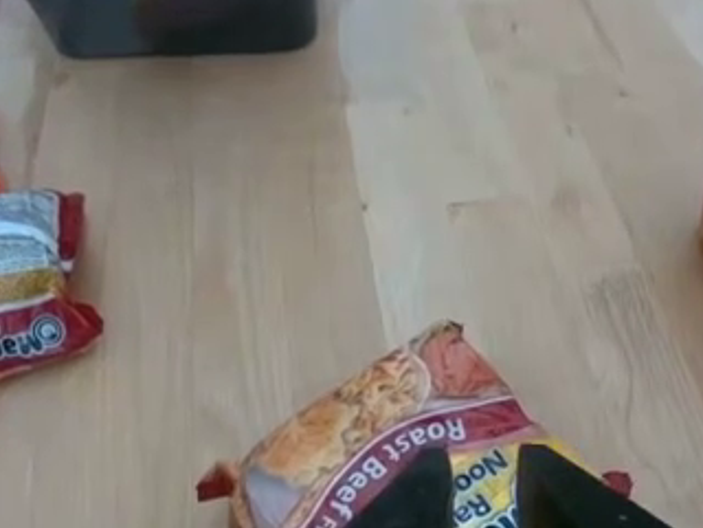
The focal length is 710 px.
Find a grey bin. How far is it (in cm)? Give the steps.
Position in the image: (113, 14)
Edge pixels: (31, 4), (315, 4)
Span in pixels = 315 − 31 = 284 px
Real span ≈ 17.2 cm
Depth = focal length × real span / span in pixels = 710 × 17.2 / 284 = 43.0 cm
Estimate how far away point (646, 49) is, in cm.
47.3
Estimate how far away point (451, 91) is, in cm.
44.8
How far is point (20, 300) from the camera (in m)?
0.323
